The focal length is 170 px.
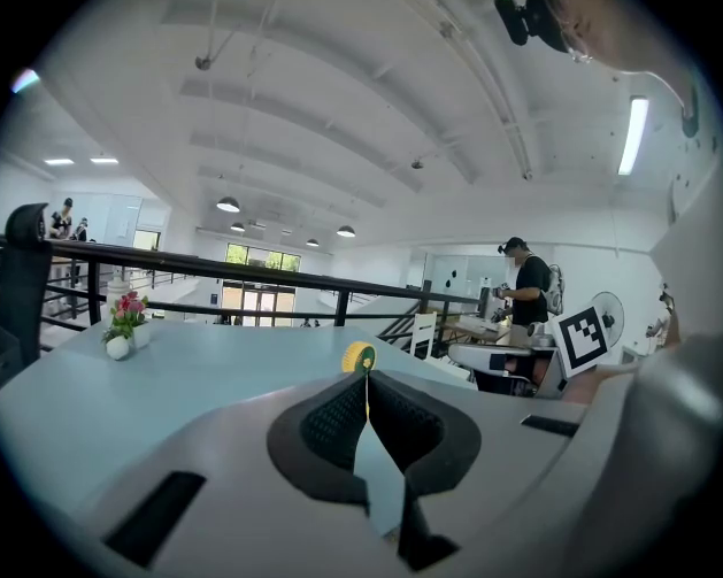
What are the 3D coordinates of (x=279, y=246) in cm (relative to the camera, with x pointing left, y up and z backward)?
(318.5, 165.5, -632.2)

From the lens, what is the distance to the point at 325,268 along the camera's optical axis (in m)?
7.129

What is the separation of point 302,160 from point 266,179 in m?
1.475

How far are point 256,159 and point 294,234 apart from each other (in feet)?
11.077

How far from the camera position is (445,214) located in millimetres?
3848

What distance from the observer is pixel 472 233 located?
3.293 metres

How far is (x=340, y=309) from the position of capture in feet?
3.563

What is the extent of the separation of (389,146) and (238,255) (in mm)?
6061

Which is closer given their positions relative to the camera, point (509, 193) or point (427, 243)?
point (509, 193)

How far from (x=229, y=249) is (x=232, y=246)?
0.598ft

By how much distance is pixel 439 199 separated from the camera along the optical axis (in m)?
3.968

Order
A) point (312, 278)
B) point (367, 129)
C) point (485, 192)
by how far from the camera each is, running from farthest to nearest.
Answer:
point (485, 192) > point (367, 129) > point (312, 278)

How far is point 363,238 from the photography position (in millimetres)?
6119

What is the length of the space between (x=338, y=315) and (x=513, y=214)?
3828 millimetres

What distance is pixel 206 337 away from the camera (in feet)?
1.624

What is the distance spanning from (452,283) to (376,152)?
4.397 m

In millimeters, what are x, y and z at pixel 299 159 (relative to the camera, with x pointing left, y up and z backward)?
(1515, 3150, -3499)

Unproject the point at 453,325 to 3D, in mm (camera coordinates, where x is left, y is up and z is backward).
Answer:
(-972, -393, -1695)

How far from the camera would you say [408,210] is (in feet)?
15.545

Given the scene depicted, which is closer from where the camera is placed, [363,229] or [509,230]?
[509,230]

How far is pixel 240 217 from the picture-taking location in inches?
212.59

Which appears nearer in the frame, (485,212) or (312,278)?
(312,278)

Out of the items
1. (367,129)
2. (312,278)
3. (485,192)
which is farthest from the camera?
(485,192)
